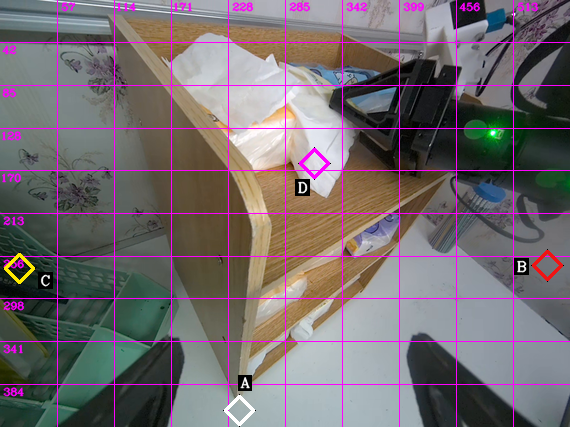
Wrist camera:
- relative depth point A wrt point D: 6.2 in
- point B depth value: 23.4 in
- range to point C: 16.6 in
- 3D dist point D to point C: 20.7 in
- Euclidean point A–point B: 31.7 in
